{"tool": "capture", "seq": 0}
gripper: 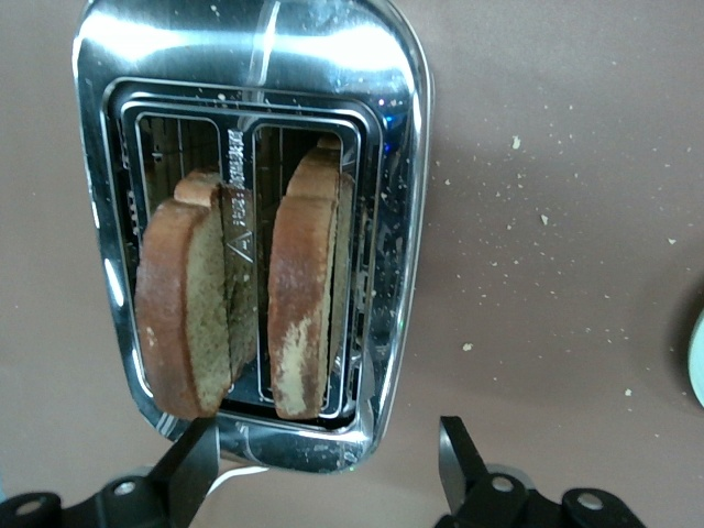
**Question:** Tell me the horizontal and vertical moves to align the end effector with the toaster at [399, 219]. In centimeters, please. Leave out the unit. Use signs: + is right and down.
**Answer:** 2.8, -8.1

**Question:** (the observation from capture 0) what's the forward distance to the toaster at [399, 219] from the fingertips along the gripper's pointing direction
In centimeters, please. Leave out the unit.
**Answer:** 1.6

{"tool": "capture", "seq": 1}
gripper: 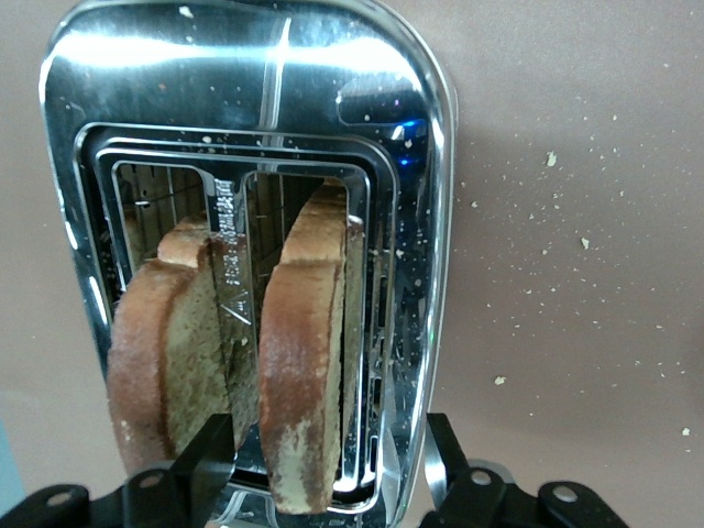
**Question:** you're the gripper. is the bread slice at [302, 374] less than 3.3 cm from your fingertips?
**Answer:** No.

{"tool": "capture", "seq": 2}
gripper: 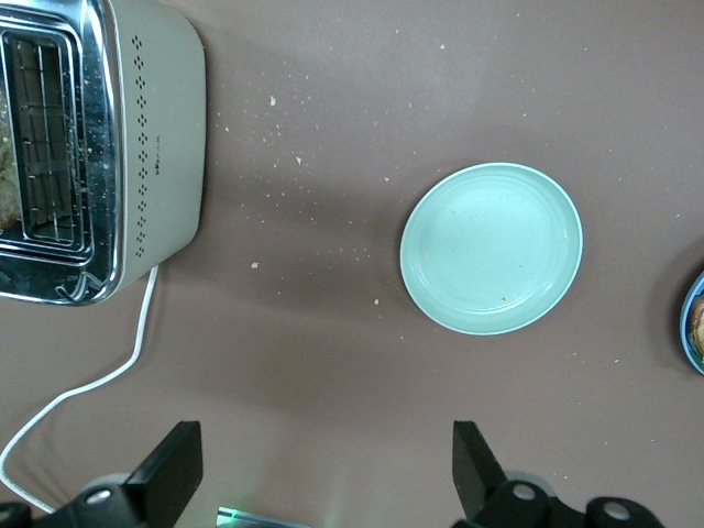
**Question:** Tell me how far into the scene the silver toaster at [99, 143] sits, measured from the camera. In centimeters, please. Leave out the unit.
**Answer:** 28.8

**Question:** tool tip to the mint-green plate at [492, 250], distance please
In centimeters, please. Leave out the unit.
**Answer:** 37.1

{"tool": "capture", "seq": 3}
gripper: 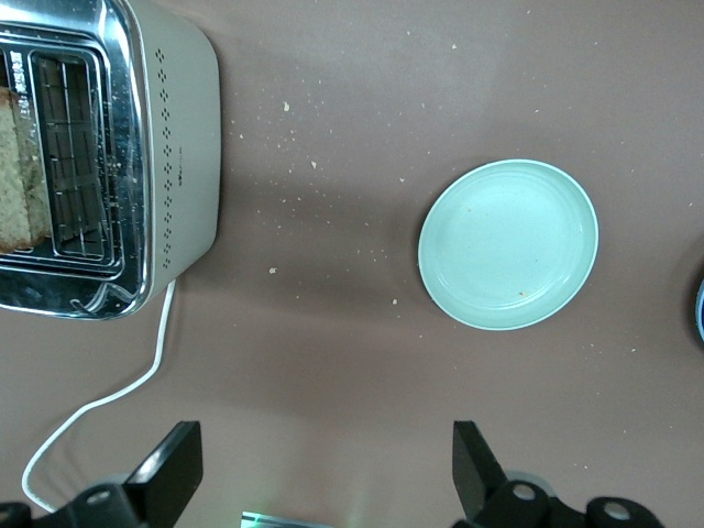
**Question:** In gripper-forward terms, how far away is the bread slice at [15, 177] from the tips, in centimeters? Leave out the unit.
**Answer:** 13.1

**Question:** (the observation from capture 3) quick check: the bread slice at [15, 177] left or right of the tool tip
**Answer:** left

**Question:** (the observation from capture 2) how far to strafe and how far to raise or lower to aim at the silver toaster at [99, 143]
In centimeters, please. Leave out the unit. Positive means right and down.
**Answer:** -16.5, -13.6

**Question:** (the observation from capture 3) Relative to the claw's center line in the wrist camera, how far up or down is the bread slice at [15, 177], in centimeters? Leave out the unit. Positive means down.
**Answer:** -11.3

